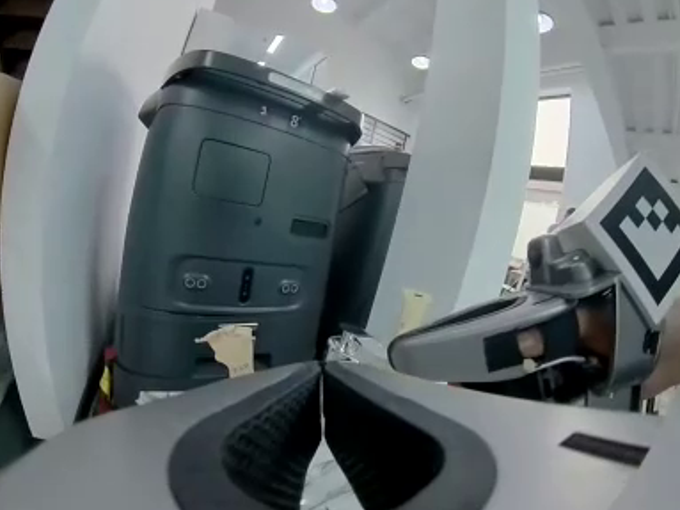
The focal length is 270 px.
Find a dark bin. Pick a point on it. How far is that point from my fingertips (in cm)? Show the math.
Where the fingertips would meet: pixel (336, 352), depth ≈ 11.0 cm
Dark bin: pixel (235, 207), depth ≈ 57.7 cm
Forward = object depth - fingertip depth = 57.7 - 11.0 = 46.7 cm
Right of the fingertips ≈ -19.2 cm
Down from the fingertips ≈ -10.2 cm
Total distance = sqrt(forward^2 + right^2 + down^2) = sqrt(46.7^2 + (-19.2)^2 + (-10.2)^2) = 51.5 cm
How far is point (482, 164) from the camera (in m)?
0.501
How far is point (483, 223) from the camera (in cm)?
49.9
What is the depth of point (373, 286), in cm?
98.4
